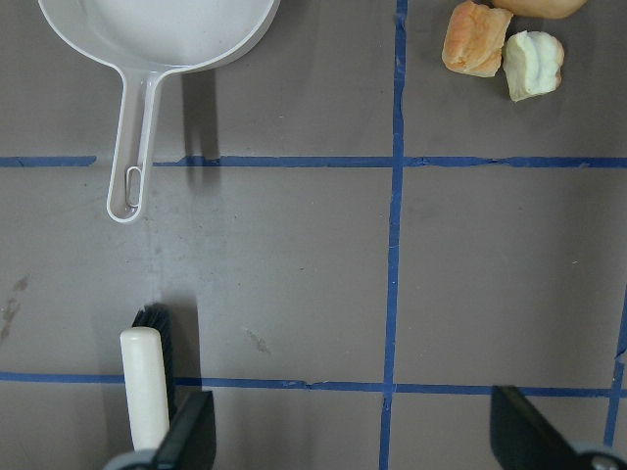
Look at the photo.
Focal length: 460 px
In the camera's picture, would you move the gripper up or down to point at the stiff white plastic dustpan? -> up
What lateral offset do the fingertips have to make up to be aligned with the stiff white plastic dustpan (millimetres)? -> left by 170 millimetres
What is the remaining forward travel for the fingers to reach the stiff white plastic dustpan (millimetres)? -> 300 millimetres
